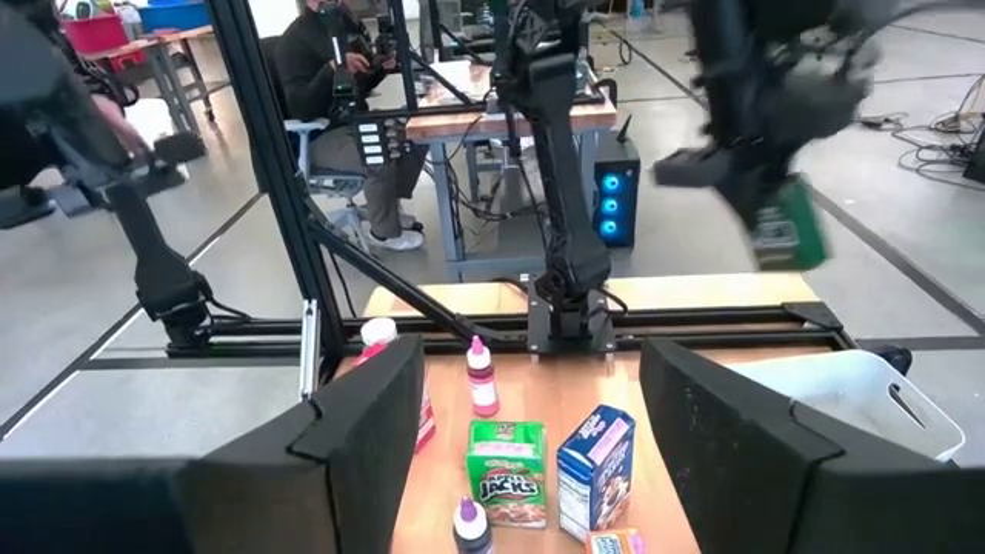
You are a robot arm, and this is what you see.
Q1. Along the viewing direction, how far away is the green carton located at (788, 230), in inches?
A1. roughly 16.5 inches

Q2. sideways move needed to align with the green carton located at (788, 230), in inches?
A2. 9.5 inches right

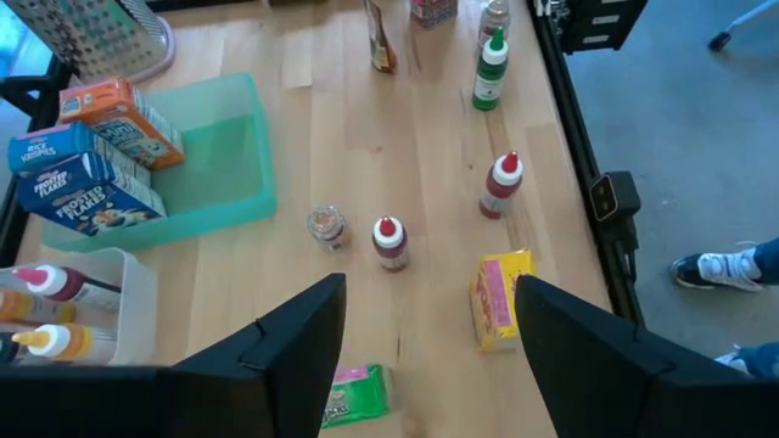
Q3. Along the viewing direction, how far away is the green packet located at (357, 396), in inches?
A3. roughly 11.6 inches

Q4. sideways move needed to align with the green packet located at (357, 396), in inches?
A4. 1.5 inches left

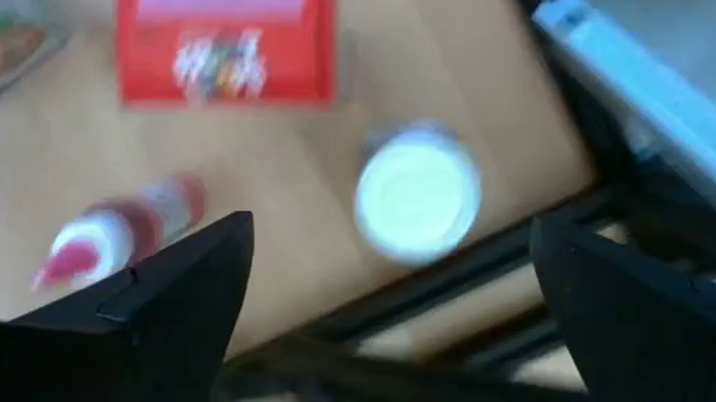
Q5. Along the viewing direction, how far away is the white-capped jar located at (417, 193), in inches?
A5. roughly 6.4 inches

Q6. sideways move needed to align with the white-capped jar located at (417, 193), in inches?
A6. 0.6 inches right

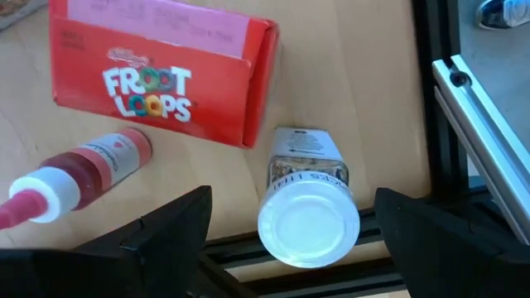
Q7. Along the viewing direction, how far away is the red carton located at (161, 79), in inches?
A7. roughly 3.3 inches

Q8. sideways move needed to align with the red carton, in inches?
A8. 1.7 inches left

